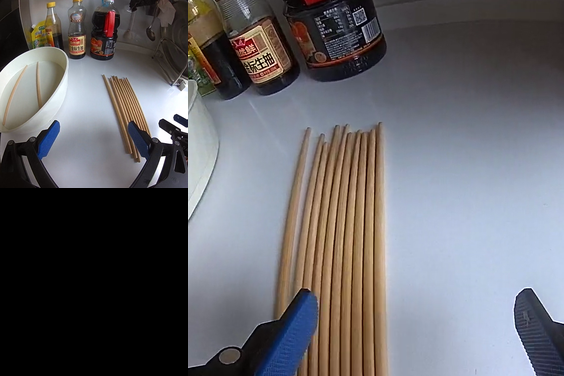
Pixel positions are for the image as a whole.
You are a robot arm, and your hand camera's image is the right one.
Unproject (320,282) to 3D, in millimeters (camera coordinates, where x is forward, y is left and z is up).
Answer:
(191, 37, -61)

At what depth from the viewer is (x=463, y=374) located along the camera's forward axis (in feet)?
0.443

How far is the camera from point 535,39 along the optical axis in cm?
31.0

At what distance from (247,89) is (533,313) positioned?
0.476 m

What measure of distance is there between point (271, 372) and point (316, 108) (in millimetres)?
293

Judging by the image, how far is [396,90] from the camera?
304 millimetres

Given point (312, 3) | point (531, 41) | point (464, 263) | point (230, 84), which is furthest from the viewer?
point (230, 84)

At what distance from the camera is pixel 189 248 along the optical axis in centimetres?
25.9

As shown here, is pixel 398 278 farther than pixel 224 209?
No

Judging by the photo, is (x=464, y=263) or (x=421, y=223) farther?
(x=421, y=223)

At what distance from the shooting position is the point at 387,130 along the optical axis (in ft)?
0.878

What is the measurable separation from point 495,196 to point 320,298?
13.4 centimetres

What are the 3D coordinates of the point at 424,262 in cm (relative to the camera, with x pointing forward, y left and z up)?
(18.3, -2.9, -4.6)

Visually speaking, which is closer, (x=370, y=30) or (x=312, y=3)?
(x=312, y=3)

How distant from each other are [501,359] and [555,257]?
7.0 cm

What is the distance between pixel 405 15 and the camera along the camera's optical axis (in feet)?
1.275

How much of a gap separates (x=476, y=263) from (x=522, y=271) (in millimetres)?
29

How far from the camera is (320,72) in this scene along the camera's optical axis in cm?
34.6

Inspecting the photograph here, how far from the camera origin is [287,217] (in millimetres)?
240

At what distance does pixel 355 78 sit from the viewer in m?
0.343

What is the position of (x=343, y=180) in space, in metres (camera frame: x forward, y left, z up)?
(0.240, 0.025, 0.006)

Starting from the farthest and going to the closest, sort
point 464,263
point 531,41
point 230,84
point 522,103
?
point 230,84 → point 531,41 → point 522,103 → point 464,263

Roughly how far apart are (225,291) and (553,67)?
375 mm
